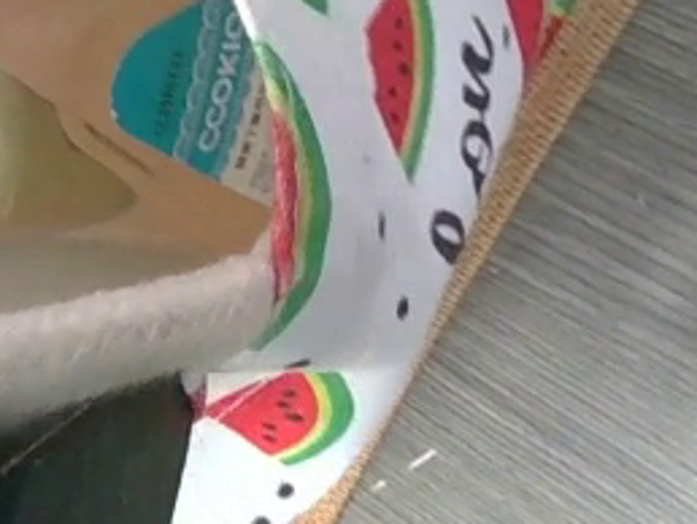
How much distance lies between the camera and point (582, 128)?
246mm

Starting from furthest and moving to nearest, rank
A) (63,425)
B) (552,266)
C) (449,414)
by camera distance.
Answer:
(449,414), (552,266), (63,425)

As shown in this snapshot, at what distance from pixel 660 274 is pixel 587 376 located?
32 millimetres

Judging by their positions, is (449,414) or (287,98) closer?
(287,98)

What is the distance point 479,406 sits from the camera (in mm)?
275

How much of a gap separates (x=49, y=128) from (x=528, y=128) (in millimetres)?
142

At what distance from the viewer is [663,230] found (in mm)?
240

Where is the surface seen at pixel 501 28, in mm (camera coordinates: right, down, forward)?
(26, -39, 177)

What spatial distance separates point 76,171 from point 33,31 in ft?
0.063

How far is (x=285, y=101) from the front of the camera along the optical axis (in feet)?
0.394

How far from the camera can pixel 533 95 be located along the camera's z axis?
0.811ft

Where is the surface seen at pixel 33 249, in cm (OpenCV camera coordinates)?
(-4.0, -0.2, 14.1)

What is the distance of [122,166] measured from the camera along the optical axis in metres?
0.143

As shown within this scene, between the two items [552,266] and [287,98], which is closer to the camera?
[287,98]

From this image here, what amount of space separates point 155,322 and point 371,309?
0.123ft

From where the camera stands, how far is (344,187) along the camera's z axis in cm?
13.2

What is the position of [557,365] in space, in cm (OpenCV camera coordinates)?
(5.2, 2.6, 26.1)

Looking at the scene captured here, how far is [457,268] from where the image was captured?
0.270m

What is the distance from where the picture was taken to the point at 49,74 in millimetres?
131

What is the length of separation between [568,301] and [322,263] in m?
0.138

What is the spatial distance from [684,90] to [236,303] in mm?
148

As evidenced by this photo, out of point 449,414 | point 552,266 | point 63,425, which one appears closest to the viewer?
point 63,425
